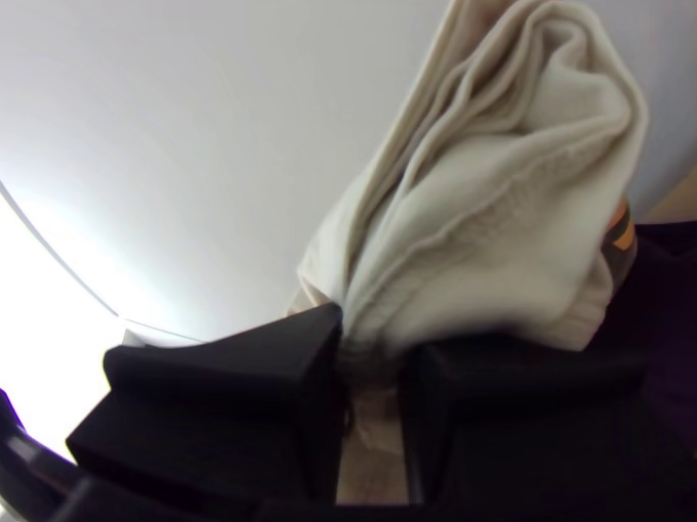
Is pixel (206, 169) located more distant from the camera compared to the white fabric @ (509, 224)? Yes.
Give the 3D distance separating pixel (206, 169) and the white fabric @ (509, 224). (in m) Approximately 0.469 m.
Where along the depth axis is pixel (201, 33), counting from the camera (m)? Approximately 0.276 m.
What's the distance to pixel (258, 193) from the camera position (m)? Approximately 0.497 m.
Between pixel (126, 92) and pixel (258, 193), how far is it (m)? Approximately 0.242 m.
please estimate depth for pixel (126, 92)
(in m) Approximately 0.341 m.
